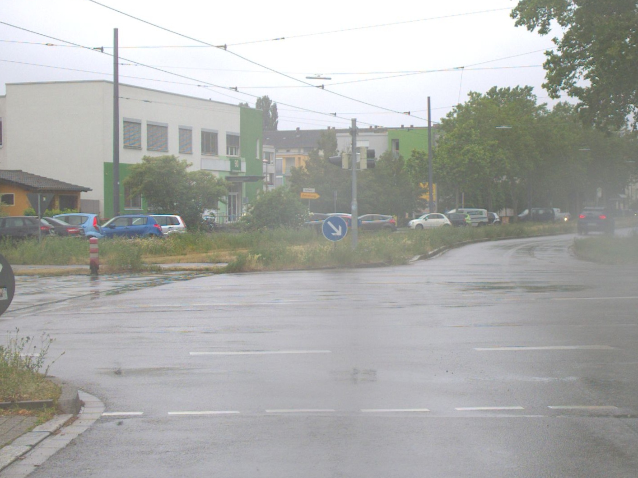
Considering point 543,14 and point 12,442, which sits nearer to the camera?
point 12,442

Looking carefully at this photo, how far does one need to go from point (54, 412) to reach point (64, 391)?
591 millimetres

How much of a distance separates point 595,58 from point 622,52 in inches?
333

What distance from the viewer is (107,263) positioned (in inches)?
1624

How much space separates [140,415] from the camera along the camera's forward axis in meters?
10.9

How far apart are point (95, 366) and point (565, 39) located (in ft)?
148

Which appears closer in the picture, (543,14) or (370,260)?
(370,260)

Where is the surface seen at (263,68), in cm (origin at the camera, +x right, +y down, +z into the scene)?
(-131, -395, 3608)

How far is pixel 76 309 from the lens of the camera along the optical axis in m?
22.2

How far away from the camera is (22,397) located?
35.6 feet

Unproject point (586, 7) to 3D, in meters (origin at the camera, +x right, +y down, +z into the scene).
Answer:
(8.70, -7.47, 50.20)

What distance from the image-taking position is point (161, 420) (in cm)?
1072

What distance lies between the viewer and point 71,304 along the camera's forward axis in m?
23.2

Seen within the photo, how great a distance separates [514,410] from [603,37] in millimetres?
42196

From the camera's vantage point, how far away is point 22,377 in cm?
1177

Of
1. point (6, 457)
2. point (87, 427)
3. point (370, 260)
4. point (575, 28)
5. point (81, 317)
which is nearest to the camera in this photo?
point (6, 457)

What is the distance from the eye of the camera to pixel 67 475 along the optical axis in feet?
28.3

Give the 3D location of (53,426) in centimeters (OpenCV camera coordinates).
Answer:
(-180, 126, 1050)

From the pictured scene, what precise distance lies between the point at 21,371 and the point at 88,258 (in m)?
29.9

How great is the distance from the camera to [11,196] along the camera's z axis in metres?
68.4

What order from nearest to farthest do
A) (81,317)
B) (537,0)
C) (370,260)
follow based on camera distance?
1. (81,317)
2. (370,260)
3. (537,0)

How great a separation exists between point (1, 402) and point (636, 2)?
41369 mm

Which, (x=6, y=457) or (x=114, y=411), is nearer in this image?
(x=6, y=457)
